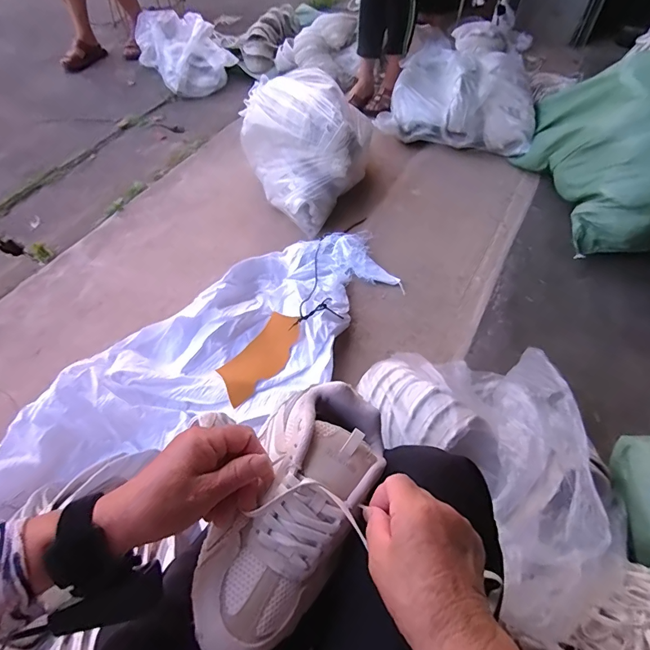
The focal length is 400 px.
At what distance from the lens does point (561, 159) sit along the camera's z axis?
44.96 inches

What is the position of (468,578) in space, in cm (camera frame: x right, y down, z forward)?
(9.3, 16.3, 25.9)

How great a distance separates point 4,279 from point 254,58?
1726 mm

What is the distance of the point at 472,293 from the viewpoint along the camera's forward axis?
1050mm

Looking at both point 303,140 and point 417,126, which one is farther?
point 417,126

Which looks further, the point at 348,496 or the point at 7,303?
the point at 7,303

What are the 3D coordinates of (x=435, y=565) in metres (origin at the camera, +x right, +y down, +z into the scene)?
(0.069, 0.151, 0.253)

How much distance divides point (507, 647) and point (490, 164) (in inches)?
58.49

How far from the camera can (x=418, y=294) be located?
1049mm

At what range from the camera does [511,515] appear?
0.602 meters

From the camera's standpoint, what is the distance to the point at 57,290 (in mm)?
1145

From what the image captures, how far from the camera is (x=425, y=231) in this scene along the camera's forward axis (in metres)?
1.198

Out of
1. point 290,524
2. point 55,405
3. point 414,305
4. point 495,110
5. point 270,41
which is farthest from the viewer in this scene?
point 270,41

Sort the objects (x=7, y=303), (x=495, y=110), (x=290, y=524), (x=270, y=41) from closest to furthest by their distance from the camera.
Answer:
1. (x=290, y=524)
2. (x=7, y=303)
3. (x=495, y=110)
4. (x=270, y=41)

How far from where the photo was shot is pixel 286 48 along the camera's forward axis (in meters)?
2.017

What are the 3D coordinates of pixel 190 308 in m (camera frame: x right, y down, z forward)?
(-0.332, -0.041, 0.992)

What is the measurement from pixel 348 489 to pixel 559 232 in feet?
3.622

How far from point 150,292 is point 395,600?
1083 millimetres

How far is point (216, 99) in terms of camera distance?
1.935 metres

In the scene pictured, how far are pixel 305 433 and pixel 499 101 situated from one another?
1393 millimetres

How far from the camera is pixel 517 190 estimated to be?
1314mm

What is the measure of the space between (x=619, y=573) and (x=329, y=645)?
46.4cm

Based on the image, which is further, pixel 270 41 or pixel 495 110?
pixel 270 41
